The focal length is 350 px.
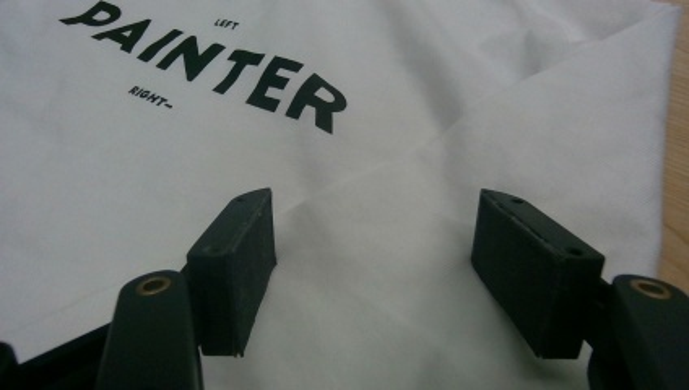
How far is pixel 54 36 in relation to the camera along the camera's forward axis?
161 mm

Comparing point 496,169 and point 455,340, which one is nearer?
point 455,340

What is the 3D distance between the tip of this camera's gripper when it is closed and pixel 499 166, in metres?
0.050

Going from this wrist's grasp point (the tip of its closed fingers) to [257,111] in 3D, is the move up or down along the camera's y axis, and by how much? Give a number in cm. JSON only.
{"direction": "up", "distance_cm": 4.2}

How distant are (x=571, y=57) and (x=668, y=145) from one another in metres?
0.053

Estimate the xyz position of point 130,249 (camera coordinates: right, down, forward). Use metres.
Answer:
(-0.066, 0.017, 0.109)

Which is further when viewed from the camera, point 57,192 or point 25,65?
point 25,65

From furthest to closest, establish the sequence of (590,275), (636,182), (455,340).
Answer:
(636,182)
(455,340)
(590,275)

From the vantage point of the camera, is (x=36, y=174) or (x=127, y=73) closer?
(x=36, y=174)

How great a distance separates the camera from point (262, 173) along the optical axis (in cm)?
12.5

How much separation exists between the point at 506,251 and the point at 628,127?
9.7 centimetres

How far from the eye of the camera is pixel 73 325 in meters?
0.096

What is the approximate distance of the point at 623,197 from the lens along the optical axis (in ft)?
0.387

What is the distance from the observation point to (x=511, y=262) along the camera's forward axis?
0.080 metres

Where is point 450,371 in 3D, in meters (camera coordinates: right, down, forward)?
(0.029, 0.047, 0.094)

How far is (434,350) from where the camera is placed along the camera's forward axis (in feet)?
0.318

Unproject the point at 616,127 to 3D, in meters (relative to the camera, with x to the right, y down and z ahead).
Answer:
(0.105, -0.026, 0.134)

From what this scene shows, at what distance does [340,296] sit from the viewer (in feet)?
0.346

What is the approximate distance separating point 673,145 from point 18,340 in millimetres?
222

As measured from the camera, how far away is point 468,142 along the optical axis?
0.429 ft

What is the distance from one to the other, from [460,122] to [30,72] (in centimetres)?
18.0

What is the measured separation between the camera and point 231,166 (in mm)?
126

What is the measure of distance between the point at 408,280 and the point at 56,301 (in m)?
0.102

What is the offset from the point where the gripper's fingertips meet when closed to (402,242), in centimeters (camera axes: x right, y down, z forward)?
(1.0, 0.7, 0.1)

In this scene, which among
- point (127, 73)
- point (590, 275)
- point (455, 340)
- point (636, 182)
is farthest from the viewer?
point (127, 73)

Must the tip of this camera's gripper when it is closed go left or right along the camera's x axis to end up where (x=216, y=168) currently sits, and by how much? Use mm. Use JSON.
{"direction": "left", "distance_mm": 54}

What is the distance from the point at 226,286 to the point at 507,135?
11.3 centimetres
